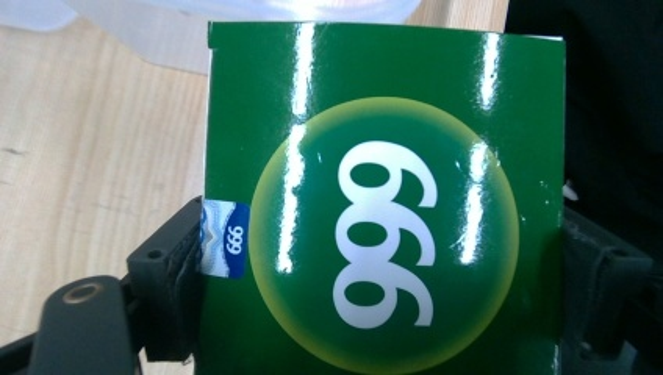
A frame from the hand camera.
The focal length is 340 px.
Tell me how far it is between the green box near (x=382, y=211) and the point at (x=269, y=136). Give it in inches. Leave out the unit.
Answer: 1.1
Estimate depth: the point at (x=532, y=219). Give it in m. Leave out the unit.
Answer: 0.071
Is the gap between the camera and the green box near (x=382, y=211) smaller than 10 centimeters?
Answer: yes
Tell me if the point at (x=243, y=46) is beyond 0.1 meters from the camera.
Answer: no
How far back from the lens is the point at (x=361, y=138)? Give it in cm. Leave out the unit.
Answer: 7.2
